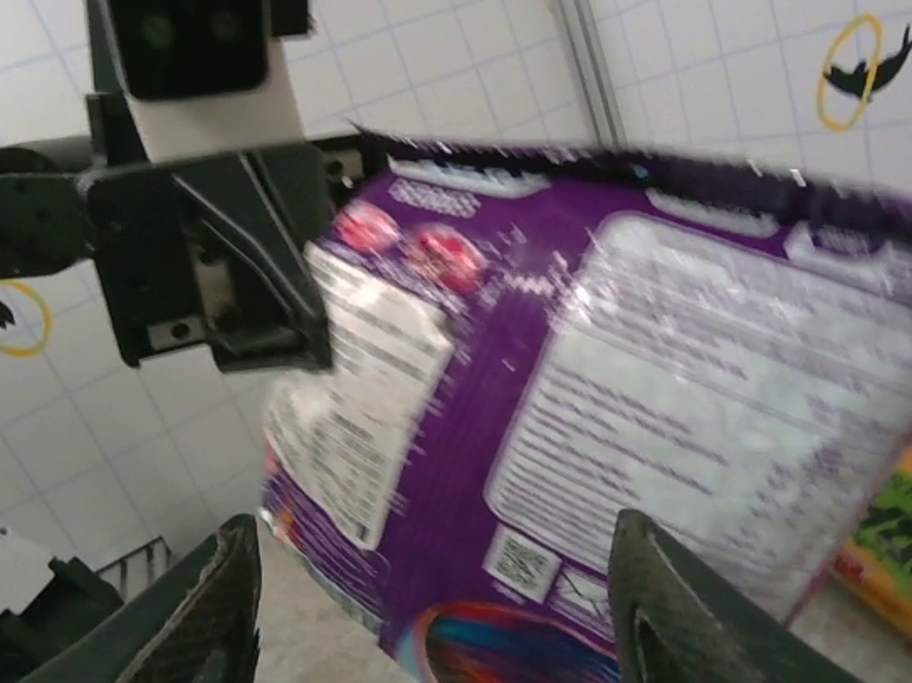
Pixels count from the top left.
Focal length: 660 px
Were the purple packet at 581,333 and the orange packet at 896,563 swapped, would the camera then see the purple packet at 581,333 to the left or right of the orange packet at 896,563?
right
To slide the purple packet at 581,333 away from the orange packet at 896,563, which way should I push it, left or right, from the camera's view?
left
Taking image rows numbered from the bottom, is the row of the purple packet at 581,333 minus the row of the orange packet at 896,563 positive or negative?
positive
